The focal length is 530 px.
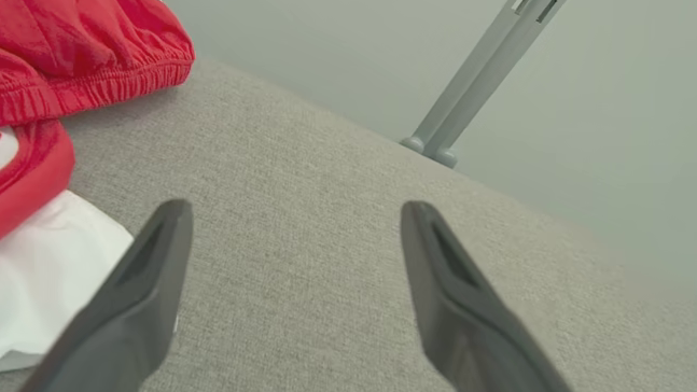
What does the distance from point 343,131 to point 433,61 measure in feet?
1.334

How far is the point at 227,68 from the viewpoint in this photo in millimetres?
379

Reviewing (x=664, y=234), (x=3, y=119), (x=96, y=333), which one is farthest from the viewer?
(x=664, y=234)

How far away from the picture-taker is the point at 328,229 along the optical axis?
28.7cm

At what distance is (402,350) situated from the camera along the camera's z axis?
24.8 cm

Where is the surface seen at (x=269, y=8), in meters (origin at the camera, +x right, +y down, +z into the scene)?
(-0.100, -0.244, 0.670)

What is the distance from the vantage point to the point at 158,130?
278 mm

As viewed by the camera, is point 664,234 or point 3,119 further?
point 664,234

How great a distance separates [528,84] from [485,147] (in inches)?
4.52

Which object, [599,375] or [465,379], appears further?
[599,375]

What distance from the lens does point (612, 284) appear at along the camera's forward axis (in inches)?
16.29

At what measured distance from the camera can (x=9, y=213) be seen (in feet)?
0.529

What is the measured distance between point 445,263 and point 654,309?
0.407 metres

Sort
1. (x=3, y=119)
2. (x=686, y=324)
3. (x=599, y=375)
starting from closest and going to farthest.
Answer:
(x=3, y=119), (x=599, y=375), (x=686, y=324)

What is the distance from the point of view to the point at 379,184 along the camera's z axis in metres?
0.357

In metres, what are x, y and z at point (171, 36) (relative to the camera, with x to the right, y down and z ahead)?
(-0.101, -0.093, 0.291)

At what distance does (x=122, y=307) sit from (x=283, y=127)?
0.281 metres

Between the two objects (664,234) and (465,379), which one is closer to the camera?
(465,379)

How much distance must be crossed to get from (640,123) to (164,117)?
77.5 cm

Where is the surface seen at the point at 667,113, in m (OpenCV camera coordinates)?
(0.472, -0.123, 0.831)

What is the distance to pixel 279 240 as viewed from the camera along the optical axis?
0.260m

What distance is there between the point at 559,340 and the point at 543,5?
0.526 m

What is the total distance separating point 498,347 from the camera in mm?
80
